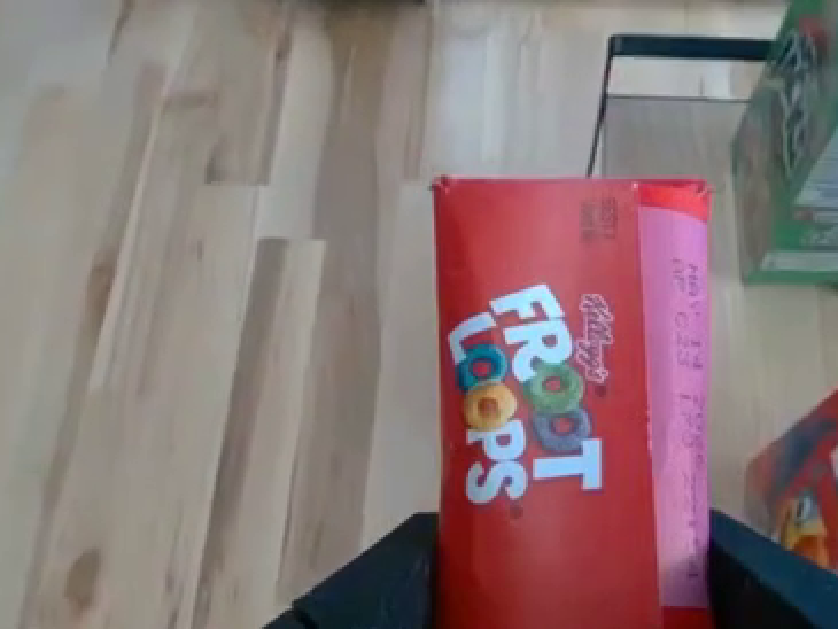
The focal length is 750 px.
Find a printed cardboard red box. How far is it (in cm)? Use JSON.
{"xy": [570, 255], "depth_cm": 10.2}
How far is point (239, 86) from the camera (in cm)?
52.1
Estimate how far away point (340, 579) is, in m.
0.08
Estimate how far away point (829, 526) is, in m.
0.19
